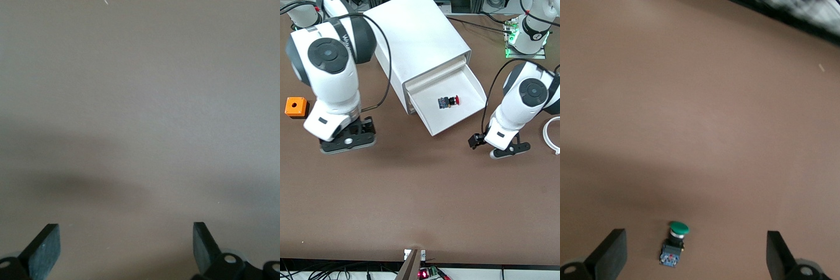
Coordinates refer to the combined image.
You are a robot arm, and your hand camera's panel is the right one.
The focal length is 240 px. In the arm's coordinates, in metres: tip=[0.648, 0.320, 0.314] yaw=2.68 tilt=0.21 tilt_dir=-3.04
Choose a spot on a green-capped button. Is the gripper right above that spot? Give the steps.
Green-capped button: at (674, 242)
Where the gripper would land: (679, 179)
Offset right in the picture ~ -0.012 m
Offset up in the picture ~ -0.119 m
Picture right, in the arm's axes = (cos(yaw), sin(yaw)) = (cos(2.68), sin(2.68)) = (-0.895, 0.445)
Picture up, in the arm's axes = (-sin(yaw), cos(yaw)) = (-0.445, -0.895)
Move = offset right * picture right + offset up * picture up = -0.012 * (-0.895, 0.445) + (-0.119) * (-0.445, -0.895) = (0.064, 0.101) m
Goal = tip + move = (0.648, 0.320) + (0.064, 0.101) = (0.712, 0.421) m
Length of the move = sqrt(0.064**2 + 0.101**2) = 0.120 m
Lined up (within 0.02 m)? 0.120 >= 0.02, so no
